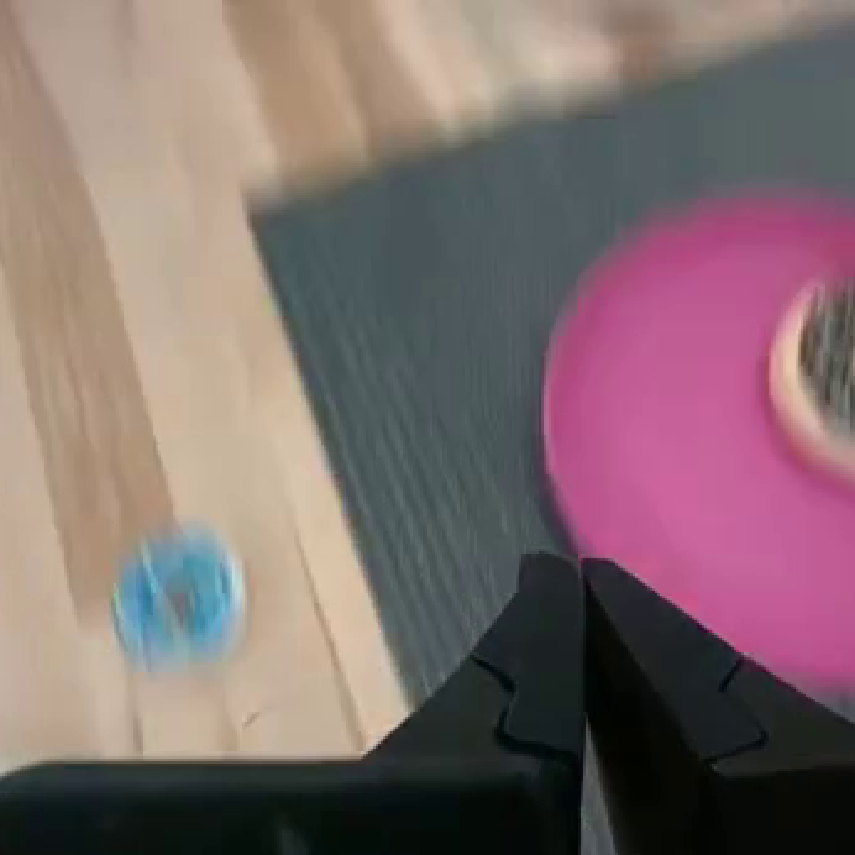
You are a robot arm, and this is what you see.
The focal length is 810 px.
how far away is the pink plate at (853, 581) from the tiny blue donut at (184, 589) 0.245 m
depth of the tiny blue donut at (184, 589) 0.291 m
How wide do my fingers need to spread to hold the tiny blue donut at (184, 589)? 0.046 m
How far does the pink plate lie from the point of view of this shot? 0.299 m
